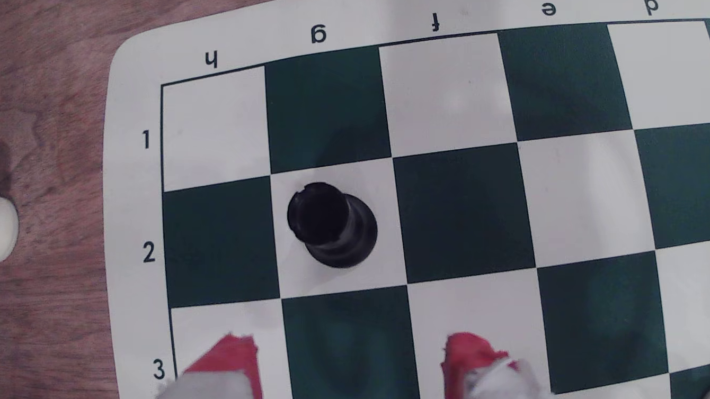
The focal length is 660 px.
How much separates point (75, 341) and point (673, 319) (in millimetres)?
191

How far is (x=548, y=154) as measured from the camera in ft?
0.606

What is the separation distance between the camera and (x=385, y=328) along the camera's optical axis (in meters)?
0.183

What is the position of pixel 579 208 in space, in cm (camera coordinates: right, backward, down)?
(6.5, -18.0, 0.2)

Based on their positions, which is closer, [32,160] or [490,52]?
[490,52]

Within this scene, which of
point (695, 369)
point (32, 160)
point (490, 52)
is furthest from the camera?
point (32, 160)

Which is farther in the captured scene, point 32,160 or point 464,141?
point 32,160

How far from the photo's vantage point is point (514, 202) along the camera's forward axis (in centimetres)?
18.4

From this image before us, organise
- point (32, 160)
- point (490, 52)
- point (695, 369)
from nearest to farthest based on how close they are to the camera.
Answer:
point (695, 369) < point (490, 52) < point (32, 160)

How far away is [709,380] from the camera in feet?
0.537

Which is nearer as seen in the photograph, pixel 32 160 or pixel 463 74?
pixel 463 74

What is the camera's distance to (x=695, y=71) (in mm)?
182

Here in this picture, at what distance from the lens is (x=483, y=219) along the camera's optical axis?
7.25 inches

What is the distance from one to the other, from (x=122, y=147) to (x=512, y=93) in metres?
0.127

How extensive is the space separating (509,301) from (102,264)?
0.129 metres

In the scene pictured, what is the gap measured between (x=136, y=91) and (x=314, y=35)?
0.064 m

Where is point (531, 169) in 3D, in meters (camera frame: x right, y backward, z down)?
(0.051, -0.185, -0.009)

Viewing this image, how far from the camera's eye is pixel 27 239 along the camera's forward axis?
0.209m

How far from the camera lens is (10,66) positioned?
0.225m

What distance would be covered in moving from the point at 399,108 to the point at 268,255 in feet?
0.192

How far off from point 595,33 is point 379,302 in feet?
0.353

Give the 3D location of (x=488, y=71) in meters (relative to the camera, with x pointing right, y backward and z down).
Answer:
(0.040, -0.192, -0.039)

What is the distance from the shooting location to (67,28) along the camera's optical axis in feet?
0.731
